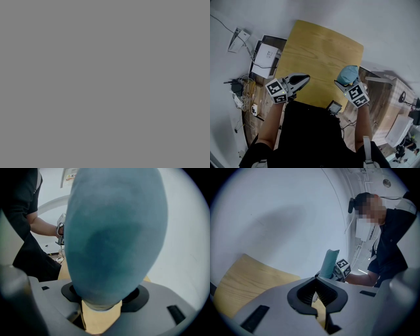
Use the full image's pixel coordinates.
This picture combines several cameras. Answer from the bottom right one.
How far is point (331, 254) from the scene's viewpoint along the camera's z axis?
8.95 inches

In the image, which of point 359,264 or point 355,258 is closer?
point 355,258

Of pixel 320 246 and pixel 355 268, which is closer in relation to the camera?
pixel 320 246

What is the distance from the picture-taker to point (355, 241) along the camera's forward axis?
2.470 metres

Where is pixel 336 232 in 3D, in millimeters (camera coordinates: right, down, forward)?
(442, -399, 931)

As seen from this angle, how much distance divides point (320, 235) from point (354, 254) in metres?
3.629

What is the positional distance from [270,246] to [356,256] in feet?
13.175

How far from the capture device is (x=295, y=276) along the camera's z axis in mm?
572

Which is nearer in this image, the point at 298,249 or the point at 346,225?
the point at 298,249

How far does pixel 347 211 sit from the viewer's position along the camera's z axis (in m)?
1.006

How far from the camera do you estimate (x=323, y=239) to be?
73.4 centimetres

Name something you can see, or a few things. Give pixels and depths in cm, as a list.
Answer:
- umbrella [329, 263]: 22.2 cm

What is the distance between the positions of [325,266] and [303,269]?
1.644 feet

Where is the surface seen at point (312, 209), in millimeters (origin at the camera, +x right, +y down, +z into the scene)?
(-28, -492, 465)

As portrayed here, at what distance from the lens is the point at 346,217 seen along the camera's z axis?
106.3 cm

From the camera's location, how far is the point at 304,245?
0.551 meters

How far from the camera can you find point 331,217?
679mm

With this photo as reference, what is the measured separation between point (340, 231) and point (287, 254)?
1171mm
